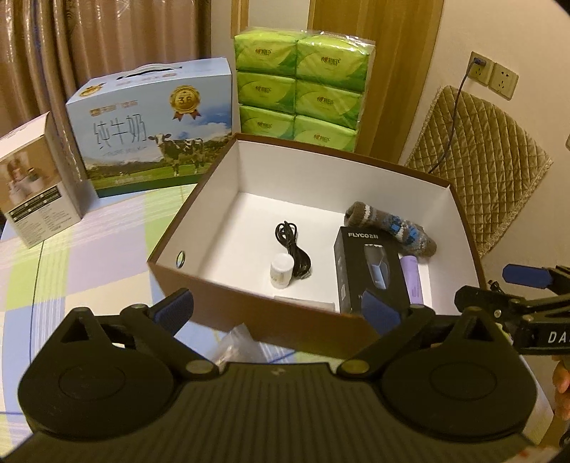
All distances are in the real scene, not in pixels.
The estimated distance from point x=419, y=263 to point x=304, y=284 is 194 millimetres.
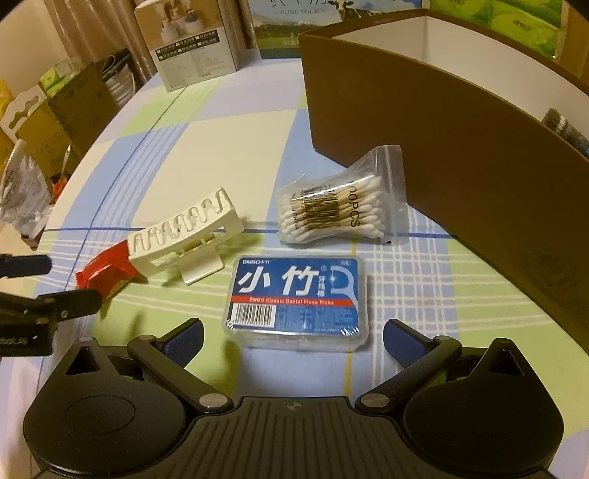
The estimated distance from point x=118, y=305 to point x=445, y=56 is 482 millimetres.
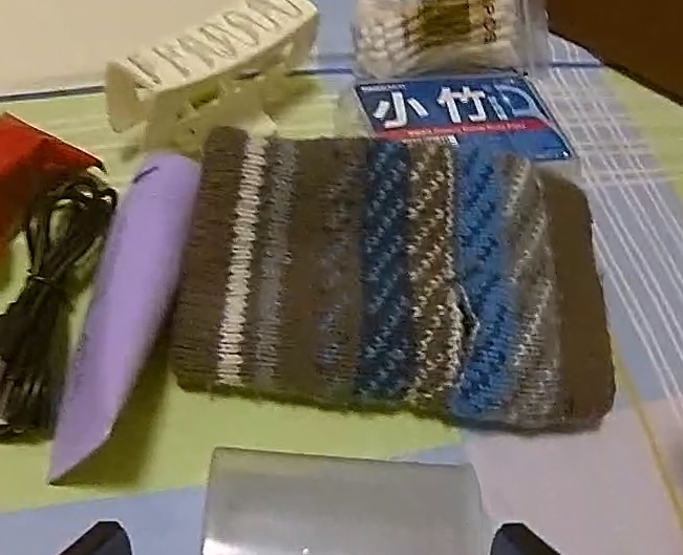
The estimated distance from point x=384, y=164 to point x=487, y=201 is 36 millimetres.
